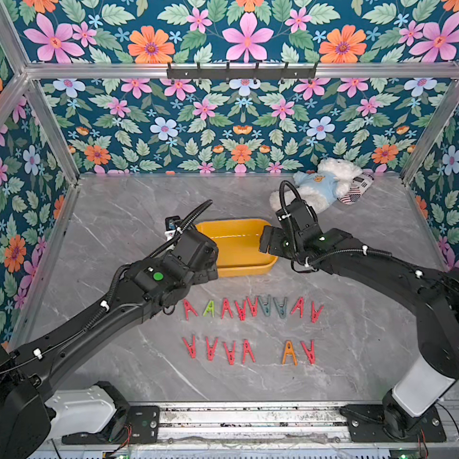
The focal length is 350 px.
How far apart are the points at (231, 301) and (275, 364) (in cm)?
18.9
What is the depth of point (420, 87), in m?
1.009
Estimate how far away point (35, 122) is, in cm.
104.5
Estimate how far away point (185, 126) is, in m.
1.119
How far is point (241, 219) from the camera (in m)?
1.081
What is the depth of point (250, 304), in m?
0.923
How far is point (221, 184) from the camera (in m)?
1.205
